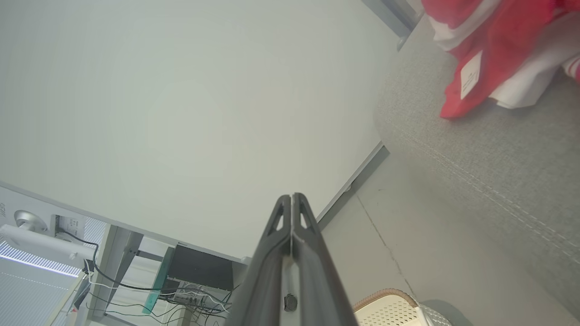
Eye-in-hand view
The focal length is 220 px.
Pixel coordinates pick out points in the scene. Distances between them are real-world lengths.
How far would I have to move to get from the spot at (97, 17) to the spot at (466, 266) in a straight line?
Around 984 millimeters.
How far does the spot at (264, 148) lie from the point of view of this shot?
Around 701 millimeters.
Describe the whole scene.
The view is tilted and hazy, with a dark gripper pointing in from the bottom edge. A large white panel fills much of the background, and red and white fabric lies on a grey upholstered surface at the upper right. A cream basket sits at the bottom, and there are cables and equipment at the lower left.
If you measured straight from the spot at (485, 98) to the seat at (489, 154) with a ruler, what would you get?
Around 49 millimeters.
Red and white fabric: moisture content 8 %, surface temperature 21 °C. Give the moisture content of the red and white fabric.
8 %
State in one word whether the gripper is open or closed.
Closed
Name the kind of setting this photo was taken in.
An indoor room, likely a lab or office
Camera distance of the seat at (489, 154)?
Around 181 millimeters.
